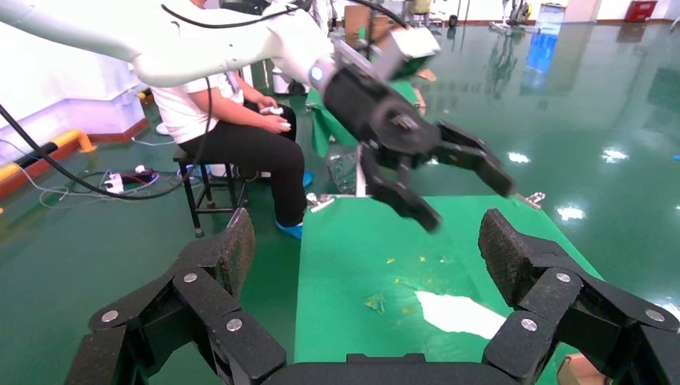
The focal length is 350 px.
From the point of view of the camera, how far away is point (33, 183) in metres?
2.233

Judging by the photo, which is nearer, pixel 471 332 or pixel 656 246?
pixel 471 332

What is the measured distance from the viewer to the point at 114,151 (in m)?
2.542

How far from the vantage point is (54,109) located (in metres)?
2.391

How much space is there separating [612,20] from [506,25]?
1.579 metres

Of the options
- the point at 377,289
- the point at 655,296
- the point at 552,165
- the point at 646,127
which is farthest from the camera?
the point at 646,127

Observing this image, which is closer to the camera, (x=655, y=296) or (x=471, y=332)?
(x=471, y=332)

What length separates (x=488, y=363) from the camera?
6.9cm

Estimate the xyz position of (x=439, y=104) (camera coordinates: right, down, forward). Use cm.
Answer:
(86.7, -82.3, 313.0)

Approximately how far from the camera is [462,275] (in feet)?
2.226

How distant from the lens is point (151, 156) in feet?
8.171

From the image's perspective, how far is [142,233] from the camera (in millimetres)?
1848

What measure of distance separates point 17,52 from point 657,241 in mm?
3650

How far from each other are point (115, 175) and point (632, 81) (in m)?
4.811

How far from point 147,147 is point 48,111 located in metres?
0.631

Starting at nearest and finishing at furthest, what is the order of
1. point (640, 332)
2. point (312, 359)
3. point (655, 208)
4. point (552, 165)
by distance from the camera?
1. point (640, 332)
2. point (312, 359)
3. point (655, 208)
4. point (552, 165)

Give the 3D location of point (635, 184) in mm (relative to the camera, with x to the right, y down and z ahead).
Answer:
(1738, -69, 2051)

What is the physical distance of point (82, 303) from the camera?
147.0 cm

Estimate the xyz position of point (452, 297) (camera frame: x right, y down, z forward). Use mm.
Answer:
(201, 183, 635)

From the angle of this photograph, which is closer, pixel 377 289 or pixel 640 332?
pixel 640 332

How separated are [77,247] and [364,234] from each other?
1715mm

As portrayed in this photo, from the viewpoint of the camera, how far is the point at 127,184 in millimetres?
2214

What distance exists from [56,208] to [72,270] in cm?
64.3
